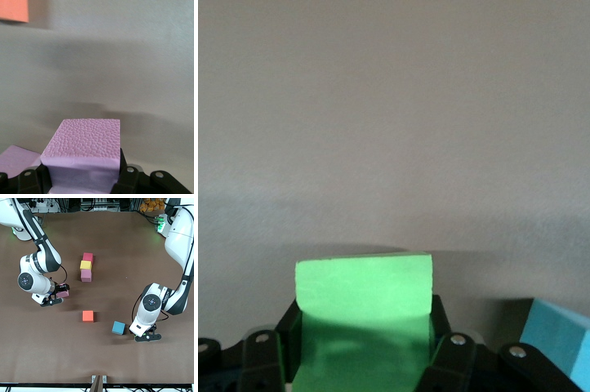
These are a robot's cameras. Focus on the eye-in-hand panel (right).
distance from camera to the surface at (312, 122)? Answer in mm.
219 millimetres.
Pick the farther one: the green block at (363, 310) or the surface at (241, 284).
The surface at (241, 284).
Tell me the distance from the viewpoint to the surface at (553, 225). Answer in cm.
21 centimetres.
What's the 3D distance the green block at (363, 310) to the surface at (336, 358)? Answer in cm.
2 centimetres.
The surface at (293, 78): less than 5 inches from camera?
No.
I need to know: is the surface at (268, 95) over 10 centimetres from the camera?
Yes.
